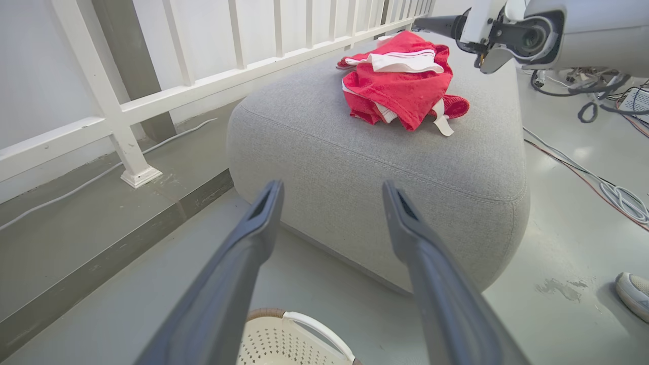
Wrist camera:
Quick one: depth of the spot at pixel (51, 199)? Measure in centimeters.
55.2 cm.

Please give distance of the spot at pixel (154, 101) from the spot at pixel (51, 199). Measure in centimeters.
33.4 cm.

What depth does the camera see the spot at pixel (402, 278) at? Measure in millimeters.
414 mm.

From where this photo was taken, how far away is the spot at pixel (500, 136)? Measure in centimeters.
39.6 cm.

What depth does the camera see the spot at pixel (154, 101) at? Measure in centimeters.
57.8 cm.

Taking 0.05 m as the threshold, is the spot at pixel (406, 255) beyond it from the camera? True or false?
True.

